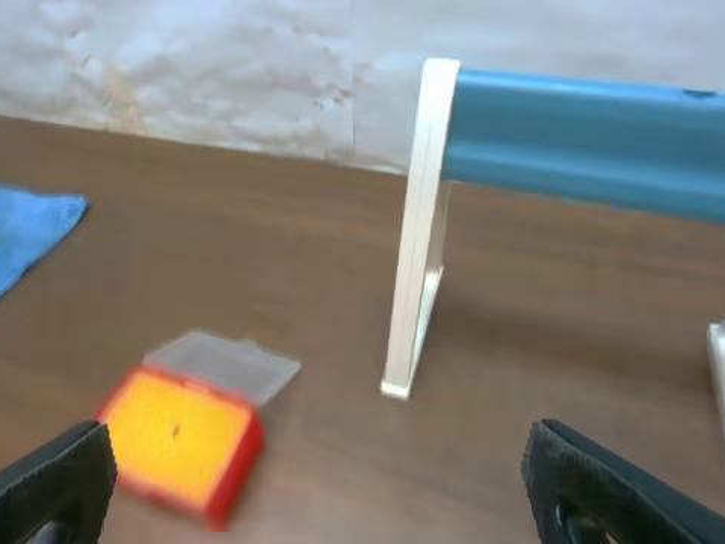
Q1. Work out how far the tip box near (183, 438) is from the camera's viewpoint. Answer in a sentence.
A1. The camera is separated from the tip box near (183, 438) by 0.369 m.

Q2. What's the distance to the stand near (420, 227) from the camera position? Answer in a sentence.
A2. Measured from the camera, the stand near (420, 227) is 0.357 m away.

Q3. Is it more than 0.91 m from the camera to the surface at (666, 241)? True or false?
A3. false

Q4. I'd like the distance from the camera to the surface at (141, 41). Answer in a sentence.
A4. The range from the camera to the surface at (141, 41) is 0.670 m.

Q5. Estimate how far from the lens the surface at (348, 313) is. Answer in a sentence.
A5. The camera is separated from the surface at (348, 313) by 0.527 m.

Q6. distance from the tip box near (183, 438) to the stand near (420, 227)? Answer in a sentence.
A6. The estimated distance from the stand near (420, 227) to the tip box near (183, 438) is 0.240 m.

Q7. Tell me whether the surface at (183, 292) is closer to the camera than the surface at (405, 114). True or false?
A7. true

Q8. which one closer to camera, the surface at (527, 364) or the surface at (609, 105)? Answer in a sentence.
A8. When the surface at (527, 364) and the surface at (609, 105) are compared by distance to the camera, the closer is the surface at (609, 105).

